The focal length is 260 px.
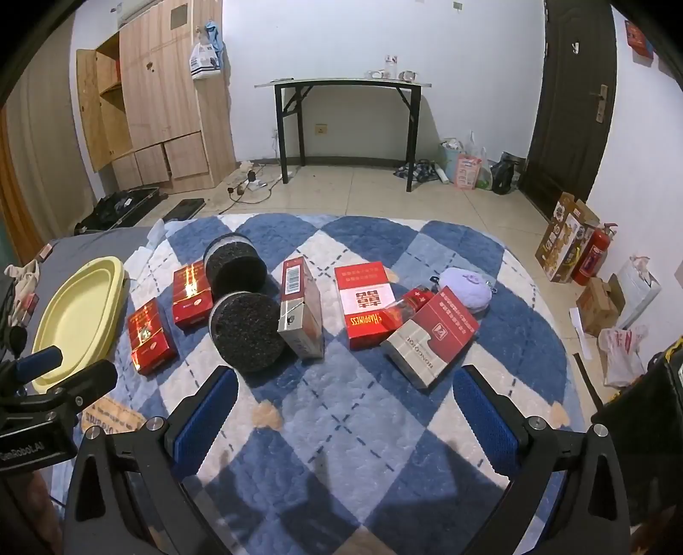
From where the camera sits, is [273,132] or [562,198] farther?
[273,132]

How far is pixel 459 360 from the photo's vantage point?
24.4cm

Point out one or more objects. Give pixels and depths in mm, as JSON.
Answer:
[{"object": "lilac pouch", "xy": [467, 284], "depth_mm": 268}, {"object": "black-legged table", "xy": [341, 83], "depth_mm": 1164}, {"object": "silver-and-red box", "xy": [430, 335], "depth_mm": 233}, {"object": "wooden cupboard", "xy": [158, 106], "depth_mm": 1147}, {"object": "red-and-white box", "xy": [365, 299], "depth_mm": 275}]

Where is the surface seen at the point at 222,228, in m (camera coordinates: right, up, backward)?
(-0.212, 0.109, -0.412)

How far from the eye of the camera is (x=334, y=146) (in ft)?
5.97

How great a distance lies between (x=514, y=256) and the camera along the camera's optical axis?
0.36 meters

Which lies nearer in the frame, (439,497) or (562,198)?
(439,497)

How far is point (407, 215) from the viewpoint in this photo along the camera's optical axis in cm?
137.8

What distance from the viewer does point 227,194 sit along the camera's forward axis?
5.148ft

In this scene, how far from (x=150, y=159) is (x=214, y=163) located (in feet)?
1.87

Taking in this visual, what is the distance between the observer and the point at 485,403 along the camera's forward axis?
77 mm

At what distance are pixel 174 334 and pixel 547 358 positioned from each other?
1.482 feet

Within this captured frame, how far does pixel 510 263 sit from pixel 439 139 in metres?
1.80

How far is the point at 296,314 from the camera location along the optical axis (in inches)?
8.83

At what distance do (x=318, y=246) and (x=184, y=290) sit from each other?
0.633 feet

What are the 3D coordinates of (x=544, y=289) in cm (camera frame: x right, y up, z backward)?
(96.5, 1.2, -100.8)

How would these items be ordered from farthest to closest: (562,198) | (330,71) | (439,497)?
(330,71) → (562,198) → (439,497)

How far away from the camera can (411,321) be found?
0.23 metres
